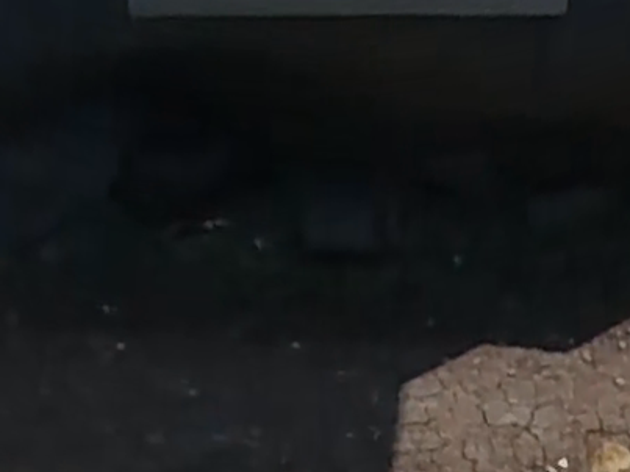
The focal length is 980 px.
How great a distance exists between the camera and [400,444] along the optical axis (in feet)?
7.06

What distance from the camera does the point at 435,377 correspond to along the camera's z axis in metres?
2.41

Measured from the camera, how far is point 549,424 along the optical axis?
7.289 ft

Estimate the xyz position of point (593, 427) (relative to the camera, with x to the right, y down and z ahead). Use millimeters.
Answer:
(624, 432, 2198)

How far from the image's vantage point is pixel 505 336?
272.8cm

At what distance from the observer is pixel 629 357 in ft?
8.10

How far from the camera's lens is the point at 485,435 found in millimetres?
2196

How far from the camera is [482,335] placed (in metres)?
2.68

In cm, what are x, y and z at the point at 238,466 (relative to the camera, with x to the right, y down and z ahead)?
(-16.0, 48.4, 202.2)

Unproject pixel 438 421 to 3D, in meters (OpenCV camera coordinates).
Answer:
(0.283, 0.426, 2.236)

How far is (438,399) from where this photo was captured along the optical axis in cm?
231.6

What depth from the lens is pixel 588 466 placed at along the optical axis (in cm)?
208.0
